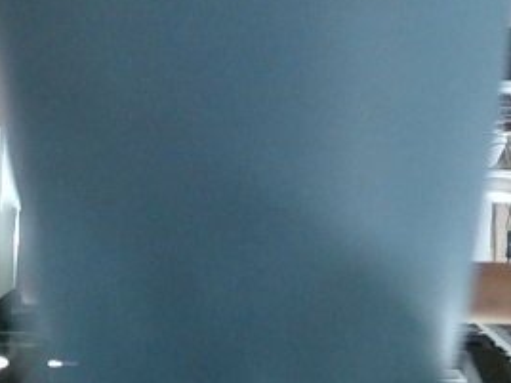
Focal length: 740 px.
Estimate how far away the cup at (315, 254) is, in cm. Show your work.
Real size ≈ 6.7 cm
Endpoints: (36, 258), (471, 253)
Size in the image = sqrt((471 - 36)^2 + (258 - 253)^2) = 435 px
Distance from the camera = focal length * real size / size in the image = 740 * 6.7 / 435 = 11.4 cm
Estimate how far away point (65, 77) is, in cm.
10.3
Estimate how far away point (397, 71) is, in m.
0.11
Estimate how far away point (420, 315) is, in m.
0.12
